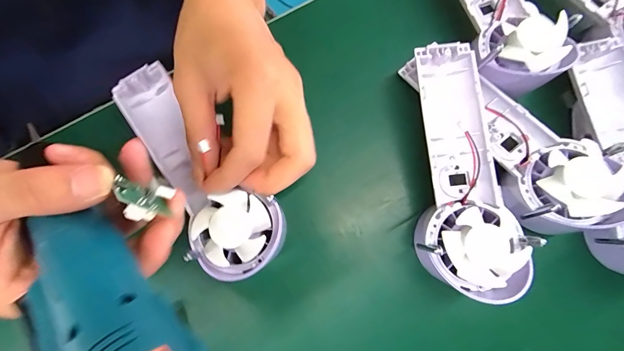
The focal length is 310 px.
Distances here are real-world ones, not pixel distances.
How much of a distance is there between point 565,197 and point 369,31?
0.905ft

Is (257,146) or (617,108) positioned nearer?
(257,146)

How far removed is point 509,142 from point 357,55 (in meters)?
0.224

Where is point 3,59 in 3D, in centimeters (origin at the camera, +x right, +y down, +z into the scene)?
(-24.8, -9.3, 25.3)

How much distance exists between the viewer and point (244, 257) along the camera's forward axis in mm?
206

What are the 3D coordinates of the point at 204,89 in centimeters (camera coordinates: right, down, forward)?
(-6.5, -5.2, 19.2)

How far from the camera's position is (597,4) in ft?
0.847

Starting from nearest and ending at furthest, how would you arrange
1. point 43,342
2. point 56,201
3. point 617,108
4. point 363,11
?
point 43,342
point 56,201
point 617,108
point 363,11

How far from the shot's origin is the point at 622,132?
9.29 inches

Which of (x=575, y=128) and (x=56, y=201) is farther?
(x=575, y=128)

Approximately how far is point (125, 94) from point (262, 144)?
0.137m

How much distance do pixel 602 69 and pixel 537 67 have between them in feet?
0.217

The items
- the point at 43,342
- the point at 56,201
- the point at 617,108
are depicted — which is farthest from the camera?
the point at 617,108

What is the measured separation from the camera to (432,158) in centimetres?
21.8

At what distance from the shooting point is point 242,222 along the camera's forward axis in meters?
0.201

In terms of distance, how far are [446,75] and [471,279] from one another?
0.489 ft

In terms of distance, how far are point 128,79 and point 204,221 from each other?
13.0cm

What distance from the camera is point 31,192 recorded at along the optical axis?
5.22 inches

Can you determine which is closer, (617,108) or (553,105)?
(617,108)

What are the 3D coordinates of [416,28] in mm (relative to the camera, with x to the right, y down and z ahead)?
(110, -154, 331)

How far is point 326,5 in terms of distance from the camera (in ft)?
1.323

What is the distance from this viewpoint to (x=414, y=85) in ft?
0.828

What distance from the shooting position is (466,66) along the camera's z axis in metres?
0.231
